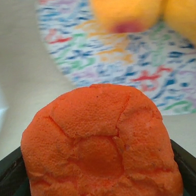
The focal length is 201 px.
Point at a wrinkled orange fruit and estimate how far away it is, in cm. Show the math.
Location: (100, 148)
Edge pixels: (21, 144), (170, 144)
Size in pixels = 170 - 21 = 149 px
Physical size: about 5.7 cm
Distance from the camera = focal length * physical size / size in pixels = 201 * 5.7 / 149 = 7.7 cm
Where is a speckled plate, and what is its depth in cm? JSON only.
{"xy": [142, 69], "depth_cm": 19.2}
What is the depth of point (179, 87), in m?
0.182
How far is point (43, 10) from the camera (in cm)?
21.7
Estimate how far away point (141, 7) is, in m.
0.150
